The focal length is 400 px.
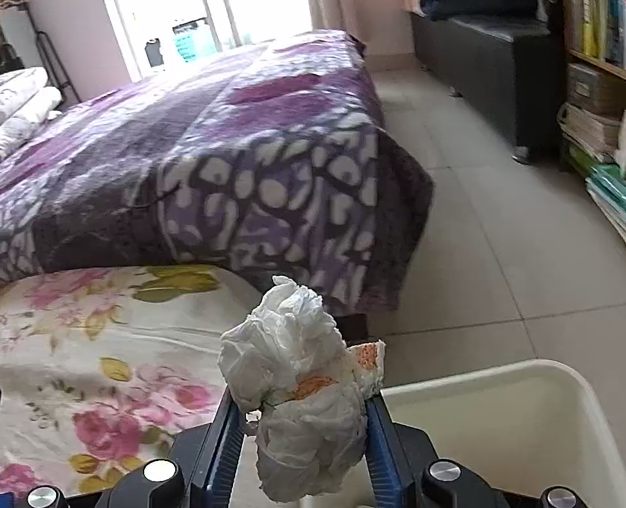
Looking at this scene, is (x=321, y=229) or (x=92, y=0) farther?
(x=92, y=0)

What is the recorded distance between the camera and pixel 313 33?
1.516 metres

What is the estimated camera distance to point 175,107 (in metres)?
0.765

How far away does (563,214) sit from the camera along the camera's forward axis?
82.5cm

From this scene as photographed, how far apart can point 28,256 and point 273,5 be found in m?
2.222

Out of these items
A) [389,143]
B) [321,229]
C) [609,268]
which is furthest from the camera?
[609,268]

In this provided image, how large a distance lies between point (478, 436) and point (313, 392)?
0.844 feet

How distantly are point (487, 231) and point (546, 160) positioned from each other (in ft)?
1.501

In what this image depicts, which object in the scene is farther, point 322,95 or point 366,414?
point 322,95

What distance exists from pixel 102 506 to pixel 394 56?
2496 mm

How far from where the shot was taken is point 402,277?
0.538 metres

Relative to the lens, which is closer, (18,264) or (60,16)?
(18,264)

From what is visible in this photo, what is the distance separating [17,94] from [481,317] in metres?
2.074

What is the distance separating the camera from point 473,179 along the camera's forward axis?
101.3cm

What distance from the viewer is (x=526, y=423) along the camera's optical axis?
0.280 metres

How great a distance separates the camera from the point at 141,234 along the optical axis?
1.665 feet

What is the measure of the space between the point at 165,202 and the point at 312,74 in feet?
1.405

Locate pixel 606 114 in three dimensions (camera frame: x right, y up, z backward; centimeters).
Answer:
(70.9, 36.4, -73.0)

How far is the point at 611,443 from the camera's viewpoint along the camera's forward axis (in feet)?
0.645

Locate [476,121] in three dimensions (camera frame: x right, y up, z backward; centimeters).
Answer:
(60.9, 51.0, -134.4)

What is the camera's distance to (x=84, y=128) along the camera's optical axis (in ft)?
3.406

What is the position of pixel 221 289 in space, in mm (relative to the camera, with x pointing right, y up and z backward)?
(-105, -40, -451)

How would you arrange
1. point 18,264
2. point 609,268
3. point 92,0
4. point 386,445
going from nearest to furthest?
1. point 386,445
2. point 18,264
3. point 609,268
4. point 92,0
